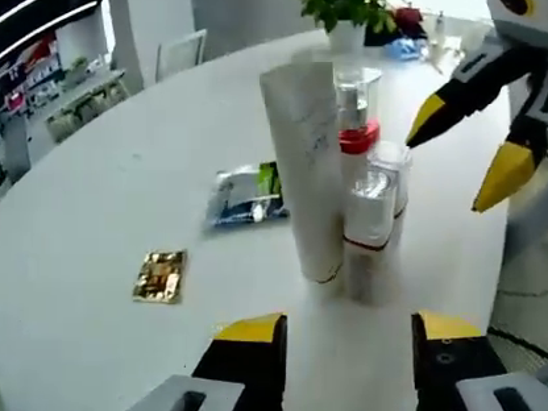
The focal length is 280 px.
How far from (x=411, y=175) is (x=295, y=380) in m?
0.271

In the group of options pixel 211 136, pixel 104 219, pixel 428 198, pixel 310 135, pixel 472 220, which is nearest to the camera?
pixel 310 135

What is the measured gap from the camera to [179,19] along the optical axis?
7.060 ft

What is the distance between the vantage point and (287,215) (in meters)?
0.306

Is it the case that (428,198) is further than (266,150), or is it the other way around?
(266,150)

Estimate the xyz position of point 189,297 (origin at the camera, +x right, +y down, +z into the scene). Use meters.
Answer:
(-0.086, 0.087, 0.252)

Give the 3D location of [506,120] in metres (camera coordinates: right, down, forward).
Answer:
(0.455, -0.174, 0.395)

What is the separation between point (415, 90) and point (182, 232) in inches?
22.09

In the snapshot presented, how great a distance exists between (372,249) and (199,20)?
3.518m

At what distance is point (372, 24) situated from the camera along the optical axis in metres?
0.817

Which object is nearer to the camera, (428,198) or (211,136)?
(428,198)

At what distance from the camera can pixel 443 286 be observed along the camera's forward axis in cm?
20.3

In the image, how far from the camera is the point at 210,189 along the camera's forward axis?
371 millimetres

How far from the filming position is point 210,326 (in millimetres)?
226

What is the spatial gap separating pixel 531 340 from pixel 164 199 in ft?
1.466

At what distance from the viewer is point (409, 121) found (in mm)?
425

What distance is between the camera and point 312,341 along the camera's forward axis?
0.199m

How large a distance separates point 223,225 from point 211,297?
91mm

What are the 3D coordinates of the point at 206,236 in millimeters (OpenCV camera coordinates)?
(-77, 34, 308)

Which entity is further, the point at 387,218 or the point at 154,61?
the point at 154,61

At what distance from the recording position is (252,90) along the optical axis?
65.7 cm

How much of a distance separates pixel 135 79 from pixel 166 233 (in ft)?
8.651

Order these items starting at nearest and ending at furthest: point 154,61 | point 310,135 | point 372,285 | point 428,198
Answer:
point 310,135
point 372,285
point 428,198
point 154,61
